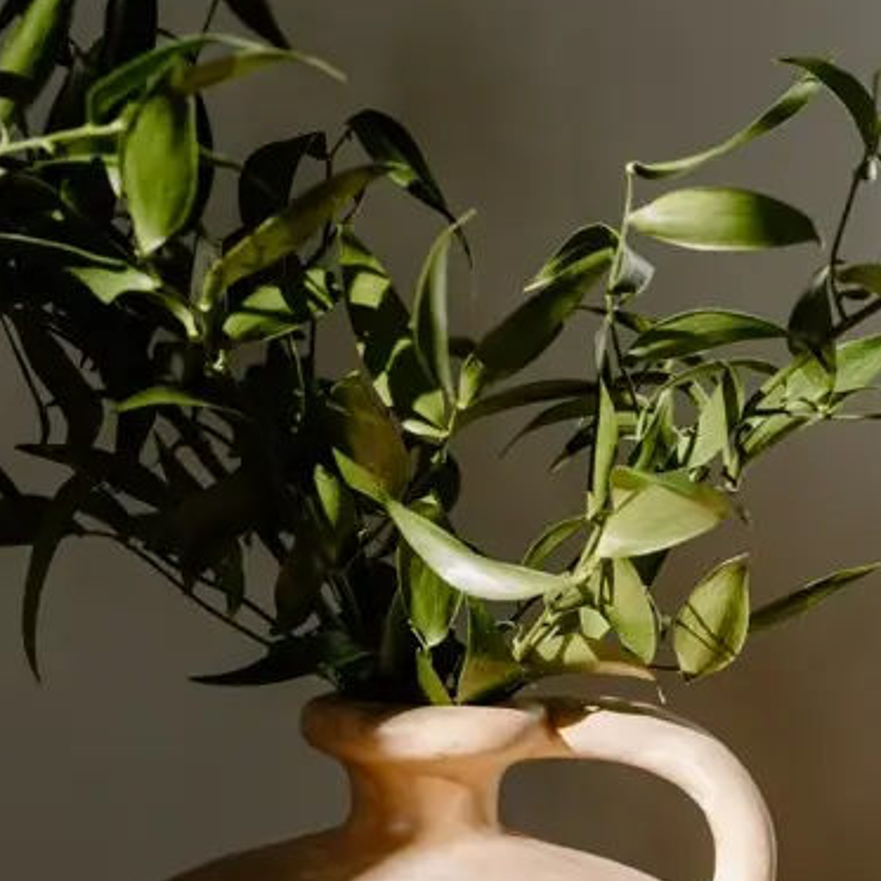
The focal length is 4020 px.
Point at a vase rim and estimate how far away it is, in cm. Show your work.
Position in the image: (423, 728)
Opposite edges: (303, 731), (579, 707)
Apparent size = √((579 - 303)² + (731 - 707)²) = 277 px
Actual size ≈ 6.9 cm
Distance from the camera = focal length × actual size / apparent size = 4020 × 6.9 / 277 = 100.1 cm
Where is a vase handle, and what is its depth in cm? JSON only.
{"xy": [700, 782], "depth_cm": 102.6}
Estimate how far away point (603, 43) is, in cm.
116.2
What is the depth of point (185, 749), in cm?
118.8
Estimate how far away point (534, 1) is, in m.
1.162
